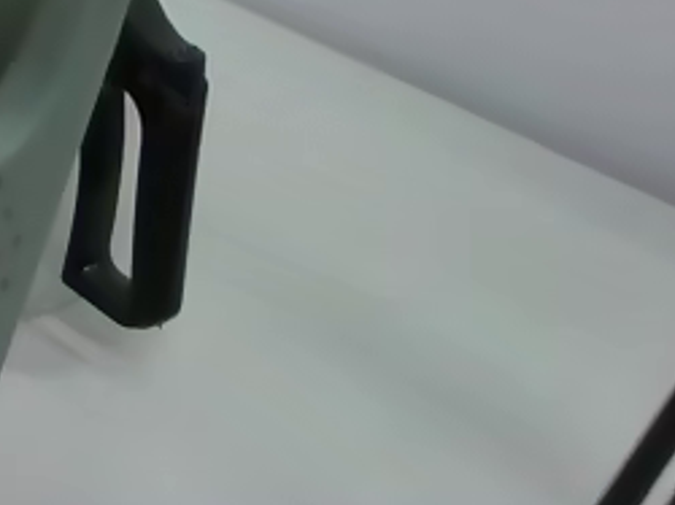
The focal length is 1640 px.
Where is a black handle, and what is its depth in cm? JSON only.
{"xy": [157, 66], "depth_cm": 49.6}
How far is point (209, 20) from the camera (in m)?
0.896
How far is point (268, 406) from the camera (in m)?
0.550
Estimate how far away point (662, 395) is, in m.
0.658
